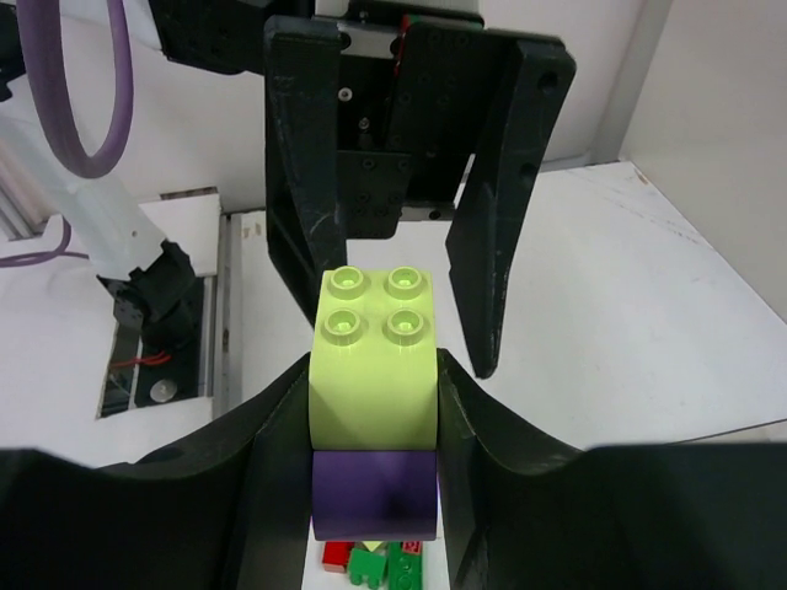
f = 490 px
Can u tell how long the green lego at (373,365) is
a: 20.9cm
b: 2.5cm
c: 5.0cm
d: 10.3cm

c

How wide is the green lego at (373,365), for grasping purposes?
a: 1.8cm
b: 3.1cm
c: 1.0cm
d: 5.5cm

b

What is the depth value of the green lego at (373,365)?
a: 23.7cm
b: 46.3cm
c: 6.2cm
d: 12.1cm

d

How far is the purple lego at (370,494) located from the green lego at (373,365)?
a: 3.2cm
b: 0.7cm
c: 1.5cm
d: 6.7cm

a

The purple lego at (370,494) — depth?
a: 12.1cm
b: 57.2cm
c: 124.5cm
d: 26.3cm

a

